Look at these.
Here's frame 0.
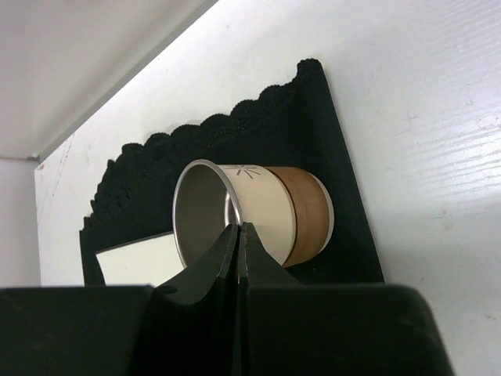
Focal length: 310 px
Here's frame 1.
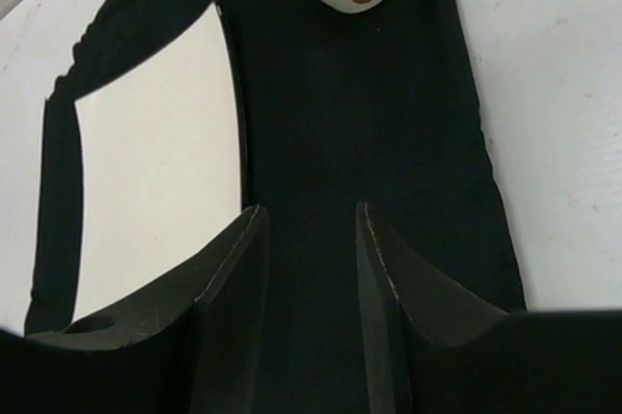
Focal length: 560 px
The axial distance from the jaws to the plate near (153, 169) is seventeen centimetres.
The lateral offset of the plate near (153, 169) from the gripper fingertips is thirteen centimetres left.
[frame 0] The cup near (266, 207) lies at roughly sixteen centimetres from the camera.
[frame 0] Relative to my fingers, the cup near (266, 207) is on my right.
